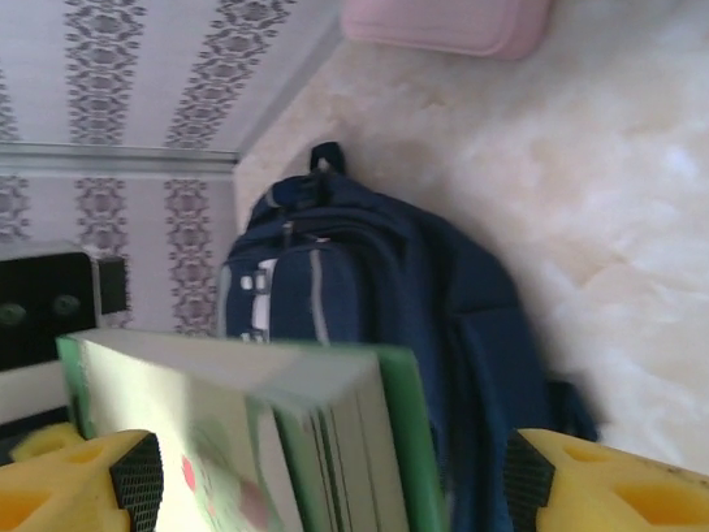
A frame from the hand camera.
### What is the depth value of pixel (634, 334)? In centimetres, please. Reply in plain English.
25.3 cm.

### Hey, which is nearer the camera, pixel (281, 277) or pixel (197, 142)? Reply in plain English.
It looks like pixel (281, 277) is nearer.

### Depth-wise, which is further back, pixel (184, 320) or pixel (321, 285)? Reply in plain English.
The more distant is pixel (184, 320).

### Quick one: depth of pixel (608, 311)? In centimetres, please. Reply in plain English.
26.4 cm.

